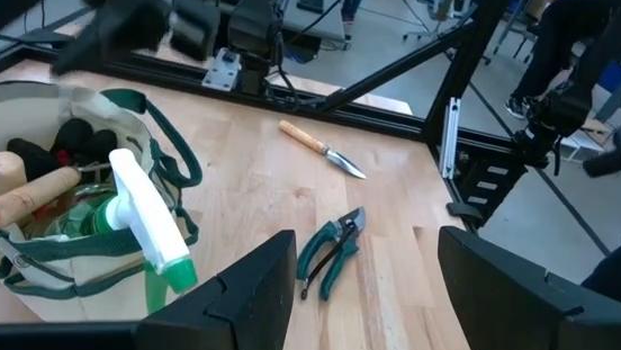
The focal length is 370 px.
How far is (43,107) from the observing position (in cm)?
32.4

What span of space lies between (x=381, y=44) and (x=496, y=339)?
14.072 feet

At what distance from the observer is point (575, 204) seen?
7.911 feet

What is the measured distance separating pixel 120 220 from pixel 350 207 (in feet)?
1.10

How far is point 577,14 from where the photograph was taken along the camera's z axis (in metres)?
0.59

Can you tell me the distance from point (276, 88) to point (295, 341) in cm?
48.0

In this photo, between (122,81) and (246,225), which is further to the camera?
(122,81)

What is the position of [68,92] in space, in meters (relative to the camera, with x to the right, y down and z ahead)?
(-0.210, -0.071, 0.326)

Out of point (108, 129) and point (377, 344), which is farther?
point (377, 344)

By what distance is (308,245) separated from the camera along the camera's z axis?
16.03 inches

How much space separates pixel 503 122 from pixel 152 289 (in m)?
3.49

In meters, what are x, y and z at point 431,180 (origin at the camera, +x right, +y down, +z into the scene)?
(0.207, 0.010, 0.609)

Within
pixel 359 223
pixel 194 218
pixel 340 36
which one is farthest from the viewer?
pixel 340 36

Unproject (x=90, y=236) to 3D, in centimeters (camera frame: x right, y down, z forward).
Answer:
(-12.2, 3.5, 20.8)

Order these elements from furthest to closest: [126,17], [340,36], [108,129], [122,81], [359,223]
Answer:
[340,36] → [122,81] → [359,223] → [108,129] → [126,17]

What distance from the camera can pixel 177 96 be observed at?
633 mm

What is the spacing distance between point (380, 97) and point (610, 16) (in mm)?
428

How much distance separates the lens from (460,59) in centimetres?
61.5

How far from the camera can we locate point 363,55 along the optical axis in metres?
3.56

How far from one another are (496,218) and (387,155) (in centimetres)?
172.3

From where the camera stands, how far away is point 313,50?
3.129 ft

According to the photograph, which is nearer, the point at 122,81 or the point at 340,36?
the point at 122,81

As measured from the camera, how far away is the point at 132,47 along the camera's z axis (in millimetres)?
281
